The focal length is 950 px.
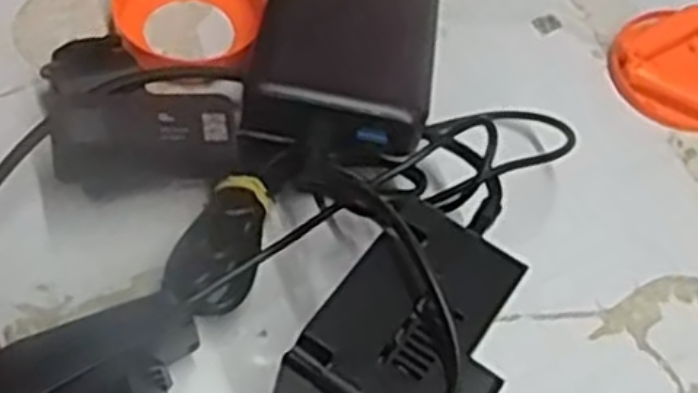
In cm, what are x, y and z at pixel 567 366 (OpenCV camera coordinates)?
(8.1, 6.4, 36.9)

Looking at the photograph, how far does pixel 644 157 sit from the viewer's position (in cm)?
43.2

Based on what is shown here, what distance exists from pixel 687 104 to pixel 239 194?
0.681 ft

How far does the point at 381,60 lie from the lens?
38.7 cm

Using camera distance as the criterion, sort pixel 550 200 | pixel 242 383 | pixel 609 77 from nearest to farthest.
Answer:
pixel 242 383 < pixel 550 200 < pixel 609 77

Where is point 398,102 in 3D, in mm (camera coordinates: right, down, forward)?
(18, -36, 372)

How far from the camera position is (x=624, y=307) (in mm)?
387

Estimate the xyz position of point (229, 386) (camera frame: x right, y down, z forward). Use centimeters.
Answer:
(-4.3, 6.9, 33.9)

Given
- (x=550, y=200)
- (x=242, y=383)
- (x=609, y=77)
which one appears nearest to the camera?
(x=242, y=383)

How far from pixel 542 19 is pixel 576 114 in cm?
5.8

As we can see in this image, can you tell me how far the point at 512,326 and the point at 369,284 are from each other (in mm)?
105

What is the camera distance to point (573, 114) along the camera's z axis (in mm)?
441

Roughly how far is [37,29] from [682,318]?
301 millimetres

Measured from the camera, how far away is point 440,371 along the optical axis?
0.908 feet

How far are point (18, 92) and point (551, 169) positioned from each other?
9.14 inches

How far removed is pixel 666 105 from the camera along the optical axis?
443mm

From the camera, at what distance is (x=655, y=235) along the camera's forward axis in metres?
0.410

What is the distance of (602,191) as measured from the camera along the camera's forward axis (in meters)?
0.418

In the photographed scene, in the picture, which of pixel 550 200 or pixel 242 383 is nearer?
pixel 242 383

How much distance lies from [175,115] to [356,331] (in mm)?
120

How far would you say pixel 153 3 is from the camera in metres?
0.440
